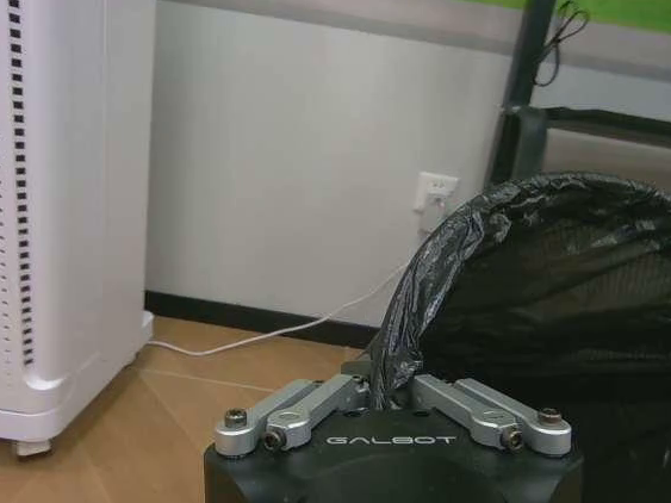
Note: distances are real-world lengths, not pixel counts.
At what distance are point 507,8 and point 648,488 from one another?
911mm

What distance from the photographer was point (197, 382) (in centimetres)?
89.2

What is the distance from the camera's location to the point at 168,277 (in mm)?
1114

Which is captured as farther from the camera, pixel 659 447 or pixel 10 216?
pixel 10 216

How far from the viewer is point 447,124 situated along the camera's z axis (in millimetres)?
975

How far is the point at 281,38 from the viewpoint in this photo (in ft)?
3.139

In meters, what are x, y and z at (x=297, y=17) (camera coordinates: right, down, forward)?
(-0.075, -0.467, 0.945)

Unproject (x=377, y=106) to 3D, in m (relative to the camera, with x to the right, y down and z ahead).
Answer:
(0.088, -0.300, 0.977)

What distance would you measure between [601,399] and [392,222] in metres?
0.790

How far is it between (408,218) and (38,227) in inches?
27.48

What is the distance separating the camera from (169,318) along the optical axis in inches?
43.93

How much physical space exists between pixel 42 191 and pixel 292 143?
552 mm

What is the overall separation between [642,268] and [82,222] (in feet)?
2.036

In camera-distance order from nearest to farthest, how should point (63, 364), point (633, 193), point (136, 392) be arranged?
point (633, 193) < point (63, 364) < point (136, 392)

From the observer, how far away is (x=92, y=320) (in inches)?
26.81

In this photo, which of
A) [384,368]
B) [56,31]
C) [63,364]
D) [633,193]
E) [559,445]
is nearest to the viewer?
[559,445]

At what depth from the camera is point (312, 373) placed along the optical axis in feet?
3.207

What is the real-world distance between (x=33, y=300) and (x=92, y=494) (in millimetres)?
266

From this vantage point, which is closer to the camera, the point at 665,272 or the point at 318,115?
the point at 665,272

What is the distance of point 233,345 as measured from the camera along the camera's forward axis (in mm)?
1040

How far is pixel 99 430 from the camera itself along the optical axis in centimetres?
73.0

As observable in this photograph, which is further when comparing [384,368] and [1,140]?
[1,140]

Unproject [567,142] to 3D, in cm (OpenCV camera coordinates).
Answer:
(48.7, -22.8, 96.4)
